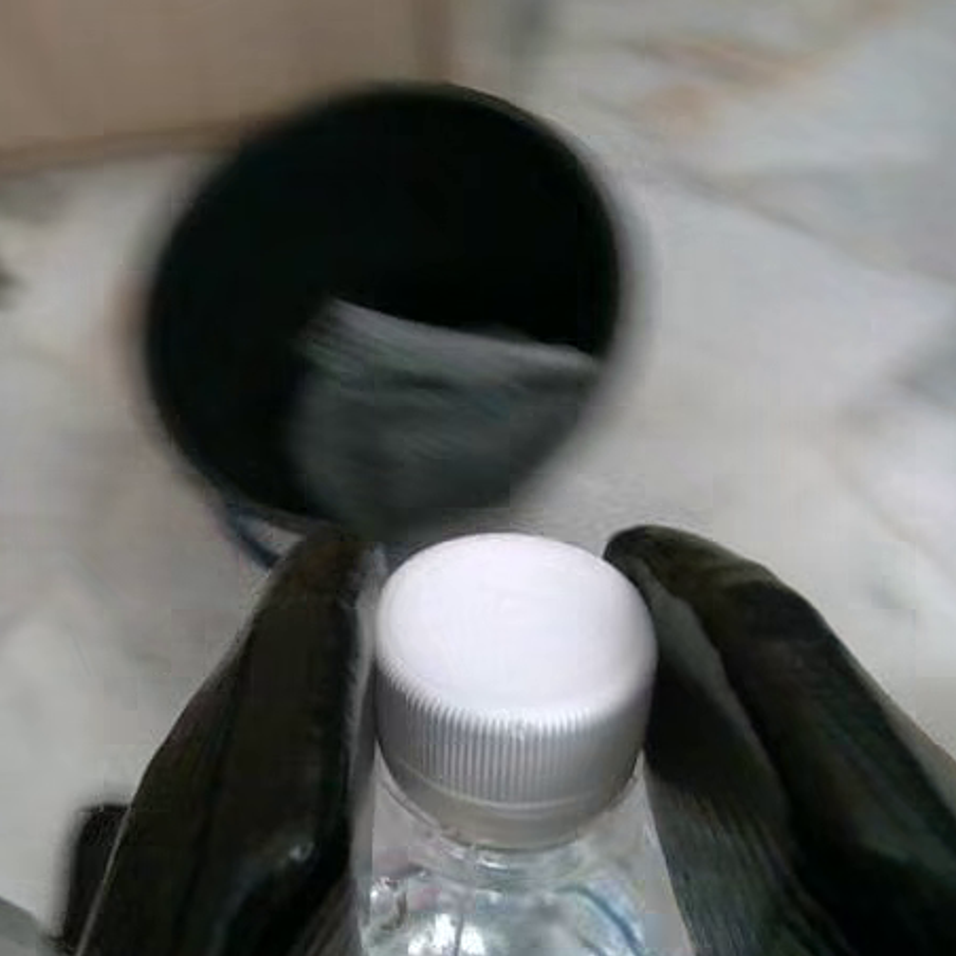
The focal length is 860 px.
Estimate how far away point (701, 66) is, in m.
0.85
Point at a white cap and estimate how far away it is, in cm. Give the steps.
Position in the image: (512, 639)
Opposite edges: (516, 536), (516, 847)
Apparent size = 847 − 536 = 311 px
Physical size ≈ 3.2 cm
Distance from the camera = focal length × physical size ÷ apparent size = 860 × 3.2 ÷ 311 = 8.8 cm
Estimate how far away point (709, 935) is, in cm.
7.6
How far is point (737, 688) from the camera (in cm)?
6.7
